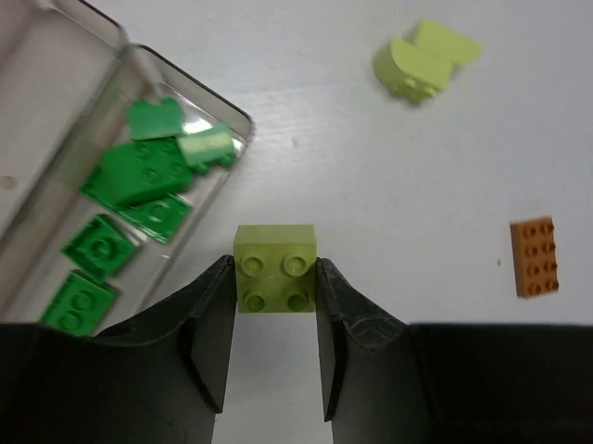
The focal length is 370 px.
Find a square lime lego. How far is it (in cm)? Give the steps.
Position in the image: (274, 254)
Edge pixels: (275, 225), (275, 312)
Size in pixels = 312 - 225 = 87 px
Real size: about 3.5 cm
Depth = focal length * real size / size in pixels = 370 * 3.5 / 87 = 14.9 cm
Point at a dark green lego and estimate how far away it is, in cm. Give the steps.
Position in the image: (81, 302)
Edge pixels: (56, 293), (101, 319)
Size in pixels = sqrt((101 - 56)^2 + (319 - 293)^2) = 52 px
Real size: about 3.3 cm
Depth = focal length * real size / size in pixels = 370 * 3.3 / 52 = 23.5 cm
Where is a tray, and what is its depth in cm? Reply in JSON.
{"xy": [46, 208], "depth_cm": 21.9}
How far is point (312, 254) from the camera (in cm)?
14.2
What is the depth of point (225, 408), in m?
0.272
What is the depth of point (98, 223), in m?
0.228
